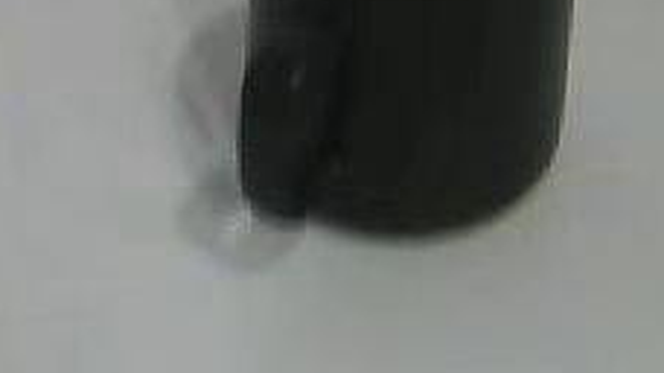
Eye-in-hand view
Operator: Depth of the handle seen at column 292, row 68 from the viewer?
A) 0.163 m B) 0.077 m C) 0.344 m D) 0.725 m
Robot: C) 0.344 m
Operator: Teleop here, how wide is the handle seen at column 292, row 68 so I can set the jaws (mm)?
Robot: 23 mm
